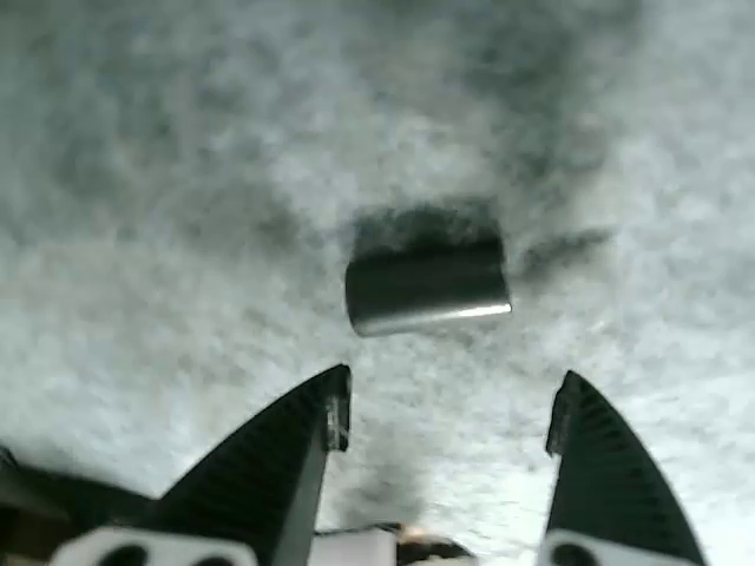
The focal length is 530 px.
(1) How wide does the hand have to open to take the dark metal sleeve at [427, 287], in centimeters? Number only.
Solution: 1.8
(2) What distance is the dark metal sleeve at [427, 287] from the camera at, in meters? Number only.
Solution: 0.119
